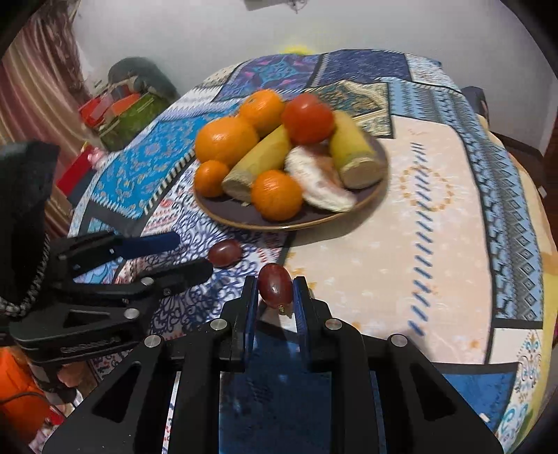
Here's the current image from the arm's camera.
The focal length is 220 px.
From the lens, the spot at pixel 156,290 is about 10.2 cm away.
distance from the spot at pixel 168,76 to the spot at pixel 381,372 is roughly 176.1 cm
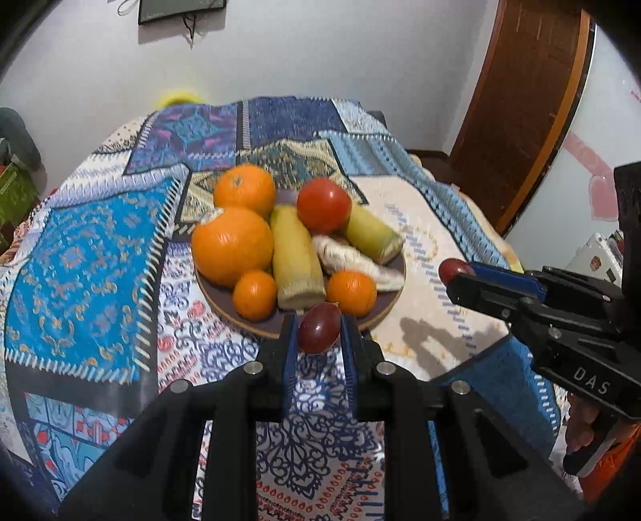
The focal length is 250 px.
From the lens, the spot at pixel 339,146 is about 40.5 cm away.
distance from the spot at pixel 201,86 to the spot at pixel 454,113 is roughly 193.0 cm
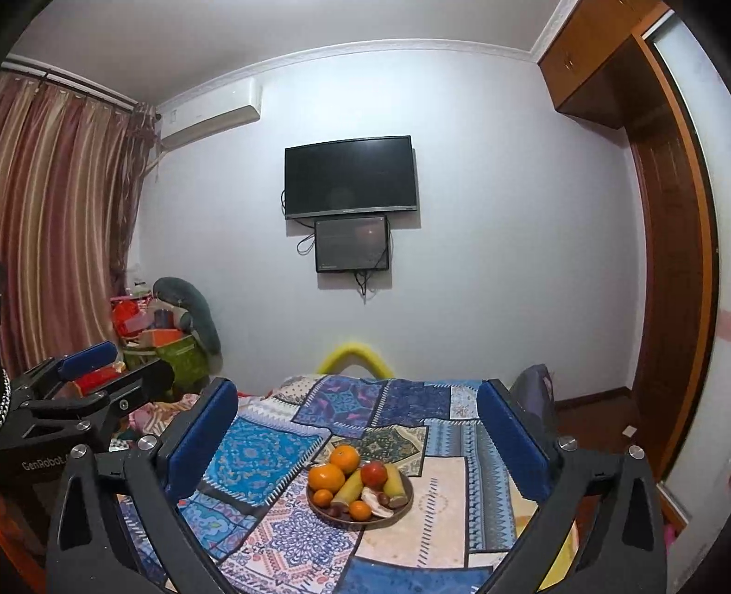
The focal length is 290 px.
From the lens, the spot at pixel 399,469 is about 52.2 cm away.
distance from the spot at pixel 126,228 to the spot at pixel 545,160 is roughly 289.8 cm
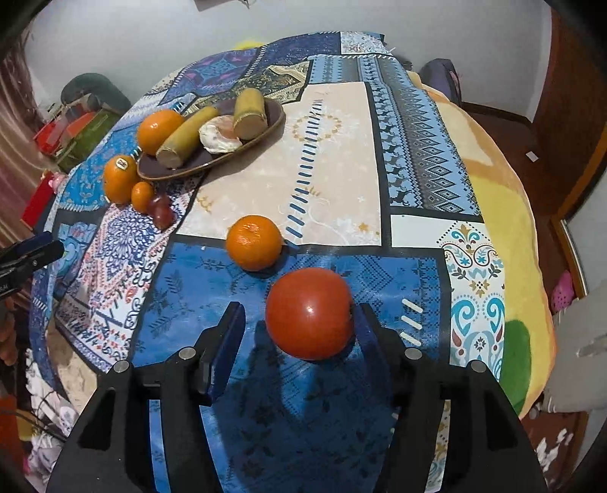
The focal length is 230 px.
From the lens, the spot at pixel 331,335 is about 9.6 cm away.
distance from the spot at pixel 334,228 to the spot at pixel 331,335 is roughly 8.6 cm
